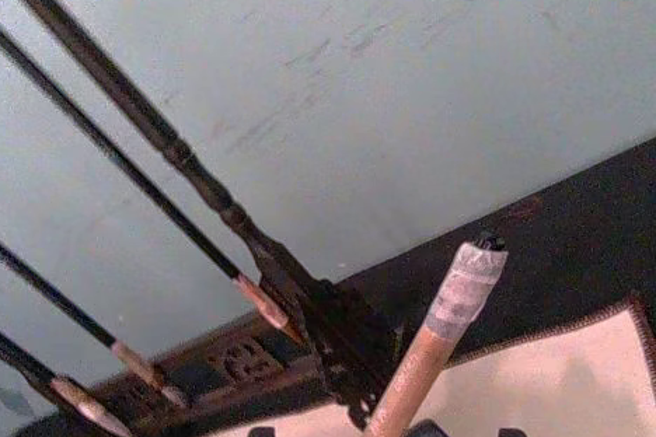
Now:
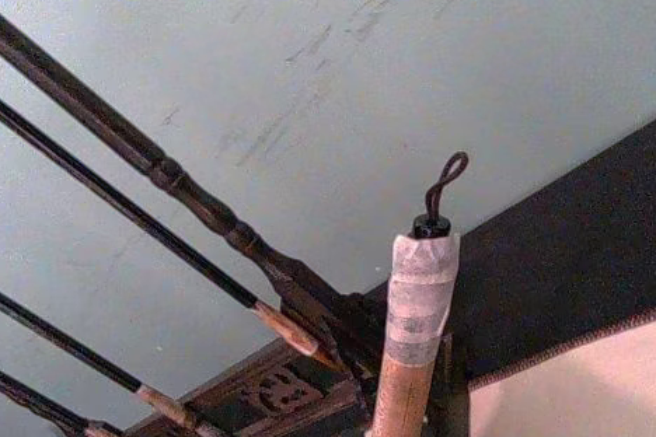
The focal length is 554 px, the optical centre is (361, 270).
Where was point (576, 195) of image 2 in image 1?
[525, 219]
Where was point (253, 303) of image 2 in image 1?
[236, 275]
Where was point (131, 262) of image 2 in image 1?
[106, 231]
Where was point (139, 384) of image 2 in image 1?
[113, 340]
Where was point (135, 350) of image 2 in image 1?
[95, 317]
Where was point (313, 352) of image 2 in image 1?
[283, 325]
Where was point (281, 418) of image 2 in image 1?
[241, 386]
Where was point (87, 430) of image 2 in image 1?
[54, 381]
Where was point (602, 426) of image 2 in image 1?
[520, 413]
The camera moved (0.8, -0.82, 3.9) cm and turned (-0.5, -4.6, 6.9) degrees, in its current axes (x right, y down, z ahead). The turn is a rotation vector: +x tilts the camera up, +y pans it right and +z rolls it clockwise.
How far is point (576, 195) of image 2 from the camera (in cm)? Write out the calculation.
Match in image 1: (525, 219)
Lens distortion: small
Corrected for the turn = (525, 219) rotated by (0.5, 4.6, -6.9) degrees = (567, 190)
Shift in x = 567 − 576 = -9 px, too small to triangulate
Depth by eye ≈ 35.9 cm
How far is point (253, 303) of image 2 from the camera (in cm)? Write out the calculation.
Match in image 1: (236, 275)
Lens distortion: small
Corrected for the turn = (236, 275) rotated by (0.5, 4.6, -6.9) degrees = (283, 282)
Shift in x = 283 − 253 = 30 px
Pixels from centre = 283 − 361 = -78 px
Depth = (focal length × move right − pixels from centre × move ahead) / shift = (554 × 0.8 − (-78) × 3.9) / 30 = (443.2 − (-304.2)) / 30 = 747.4 / 30 = 24.9 cm
